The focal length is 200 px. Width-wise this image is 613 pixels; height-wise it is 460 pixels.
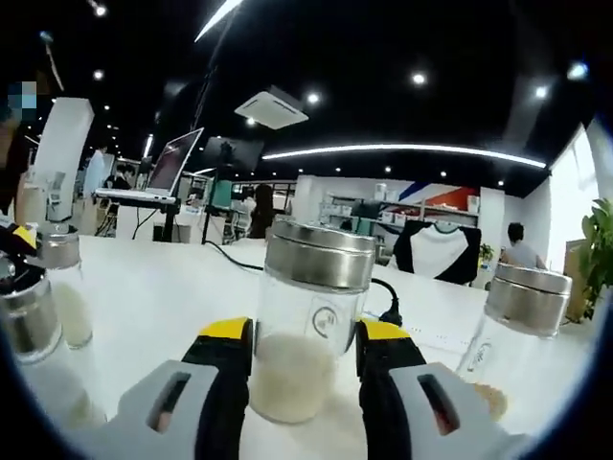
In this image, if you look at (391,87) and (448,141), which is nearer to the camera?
(391,87)

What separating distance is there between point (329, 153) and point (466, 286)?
5060 mm

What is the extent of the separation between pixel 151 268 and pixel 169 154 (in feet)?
1.849

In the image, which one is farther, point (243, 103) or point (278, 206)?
point (278, 206)

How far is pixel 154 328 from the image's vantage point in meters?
0.137

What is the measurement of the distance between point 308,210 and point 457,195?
4.235 meters

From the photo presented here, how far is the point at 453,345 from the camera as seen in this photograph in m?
0.184

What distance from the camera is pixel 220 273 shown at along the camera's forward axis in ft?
1.178

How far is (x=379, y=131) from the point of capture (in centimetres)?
345.7

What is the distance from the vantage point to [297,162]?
19.372 feet

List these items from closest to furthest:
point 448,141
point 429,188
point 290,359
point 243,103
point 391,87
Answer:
point 290,359 → point 391,87 → point 243,103 → point 448,141 → point 429,188

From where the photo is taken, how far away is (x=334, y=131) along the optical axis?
12.664 ft

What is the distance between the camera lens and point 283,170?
6.392m

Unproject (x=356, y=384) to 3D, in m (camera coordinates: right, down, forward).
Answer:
(0.043, 0.129, 0.128)

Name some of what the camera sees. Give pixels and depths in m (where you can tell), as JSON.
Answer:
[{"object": "laptop", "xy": [170, 161], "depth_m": 0.576}, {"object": "clear seasoning bottle", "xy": [308, 287]}]

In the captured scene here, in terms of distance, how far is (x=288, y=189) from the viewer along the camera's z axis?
609.1 centimetres

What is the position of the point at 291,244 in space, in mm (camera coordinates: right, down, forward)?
(-5, 6, 85)

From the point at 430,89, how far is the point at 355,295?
10.236ft
